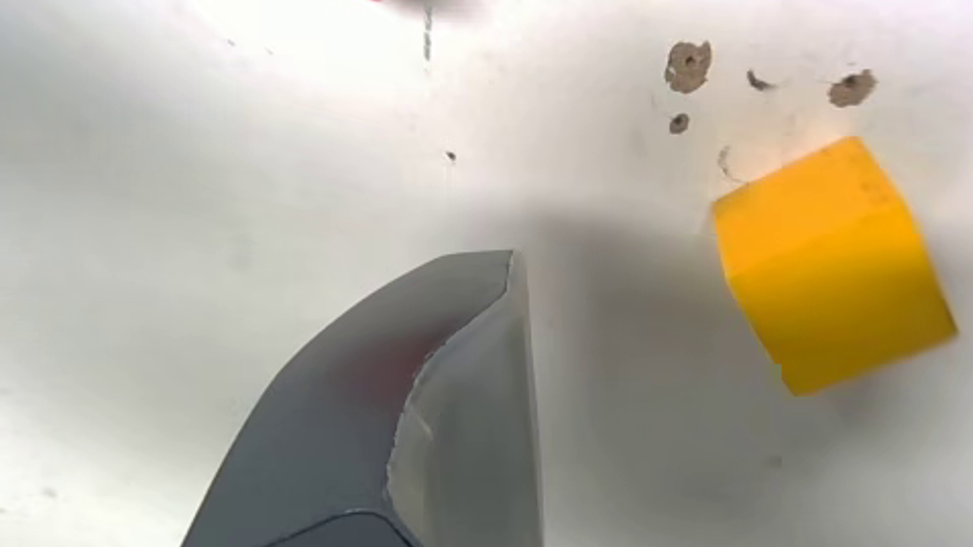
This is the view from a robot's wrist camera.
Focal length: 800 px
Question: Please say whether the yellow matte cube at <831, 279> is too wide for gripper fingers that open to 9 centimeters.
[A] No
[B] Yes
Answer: A

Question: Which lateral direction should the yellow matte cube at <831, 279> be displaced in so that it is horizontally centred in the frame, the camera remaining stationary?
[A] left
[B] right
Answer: A

